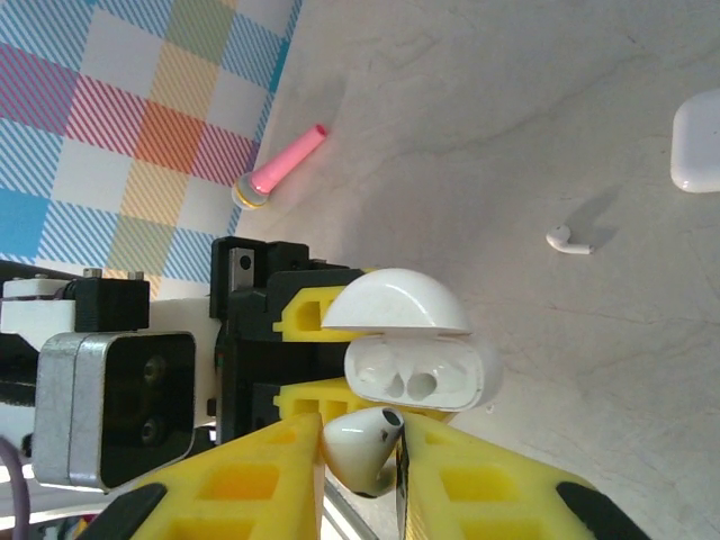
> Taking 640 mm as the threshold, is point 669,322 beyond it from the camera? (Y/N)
N.
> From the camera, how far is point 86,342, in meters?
It's 0.12 m away.
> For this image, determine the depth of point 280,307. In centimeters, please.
16 cm.
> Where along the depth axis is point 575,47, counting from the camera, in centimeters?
Maybe 33 cm.
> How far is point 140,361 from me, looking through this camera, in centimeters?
Somewhere near 13 cm.
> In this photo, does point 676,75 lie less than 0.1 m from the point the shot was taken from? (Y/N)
N.
